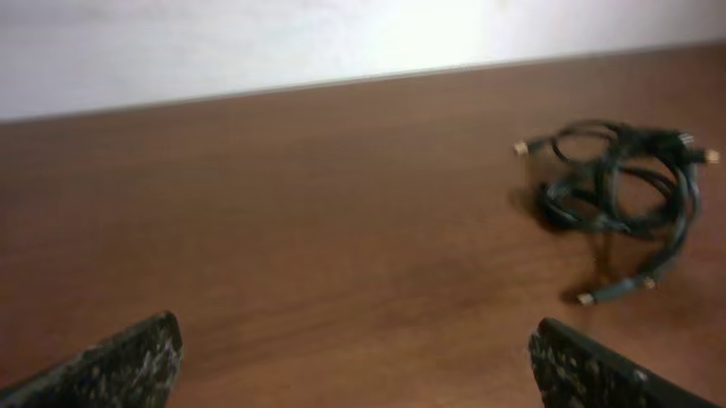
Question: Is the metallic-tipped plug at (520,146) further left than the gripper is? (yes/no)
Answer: No.

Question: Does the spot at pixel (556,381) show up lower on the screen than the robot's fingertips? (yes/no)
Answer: Yes.

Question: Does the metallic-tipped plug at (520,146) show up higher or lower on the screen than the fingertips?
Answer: Higher.

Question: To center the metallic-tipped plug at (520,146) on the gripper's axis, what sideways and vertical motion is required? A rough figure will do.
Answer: Right by 19 cm, then down by 6 cm.

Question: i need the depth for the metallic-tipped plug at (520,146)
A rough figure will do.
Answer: ~46 cm.

